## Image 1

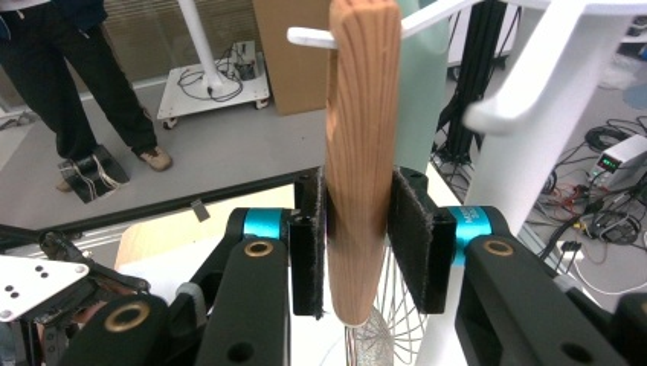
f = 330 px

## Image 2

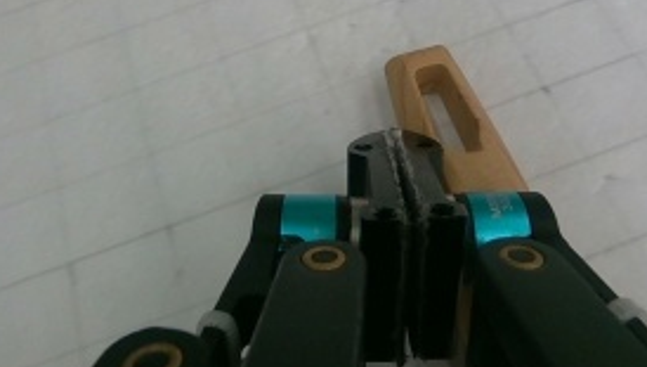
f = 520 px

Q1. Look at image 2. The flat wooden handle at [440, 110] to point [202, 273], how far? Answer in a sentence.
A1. That's roughly 6cm.

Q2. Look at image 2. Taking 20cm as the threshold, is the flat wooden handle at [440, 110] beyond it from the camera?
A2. No.

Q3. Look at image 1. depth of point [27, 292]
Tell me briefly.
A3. 25cm, roughly.

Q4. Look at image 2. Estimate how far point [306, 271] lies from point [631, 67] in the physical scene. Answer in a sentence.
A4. It comes to 10cm.

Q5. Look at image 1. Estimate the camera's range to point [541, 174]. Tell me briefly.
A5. Around 9cm.

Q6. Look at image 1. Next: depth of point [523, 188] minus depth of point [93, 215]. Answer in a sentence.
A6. Depth difference is -141cm.

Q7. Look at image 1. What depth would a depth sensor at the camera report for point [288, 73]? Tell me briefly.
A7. Maybe 177cm.

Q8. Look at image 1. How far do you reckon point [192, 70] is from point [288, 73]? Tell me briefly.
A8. 89cm

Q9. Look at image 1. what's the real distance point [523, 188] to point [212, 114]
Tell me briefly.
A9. Straight line: 207cm.

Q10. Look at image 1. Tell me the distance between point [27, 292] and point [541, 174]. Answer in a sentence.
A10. That's roughly 34cm.

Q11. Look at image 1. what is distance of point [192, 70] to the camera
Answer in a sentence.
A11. Its depth is about 227cm.

